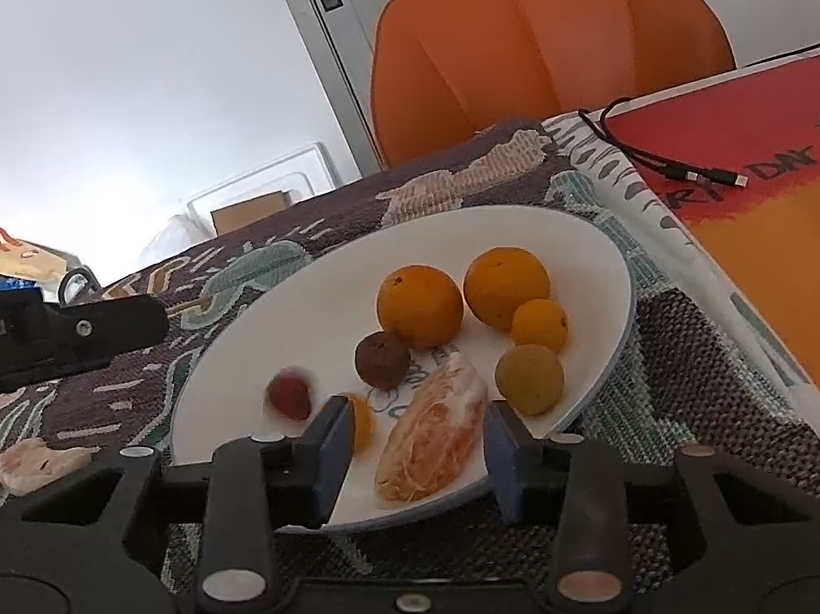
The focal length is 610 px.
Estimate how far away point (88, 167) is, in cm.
174.9
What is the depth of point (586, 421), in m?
0.216
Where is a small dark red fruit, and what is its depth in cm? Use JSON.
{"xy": [286, 391], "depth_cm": 27.2}
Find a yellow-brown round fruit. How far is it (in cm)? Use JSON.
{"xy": [421, 307], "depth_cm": 27.5}
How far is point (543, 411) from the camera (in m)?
0.217
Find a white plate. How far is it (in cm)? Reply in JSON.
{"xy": [308, 325], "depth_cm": 31.6}
